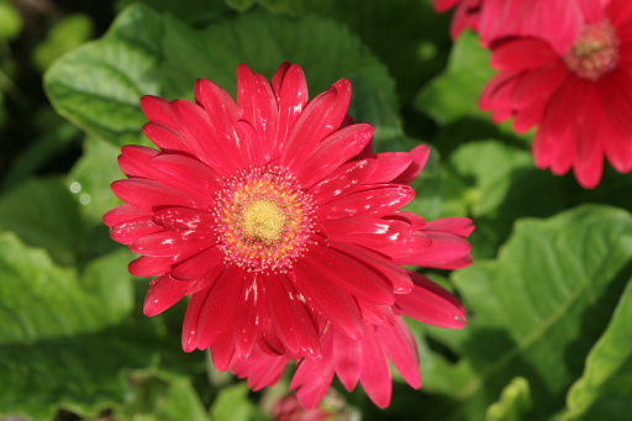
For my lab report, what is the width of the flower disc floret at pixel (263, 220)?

26 mm

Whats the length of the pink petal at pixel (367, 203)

25 mm

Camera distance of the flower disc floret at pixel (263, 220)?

248 mm

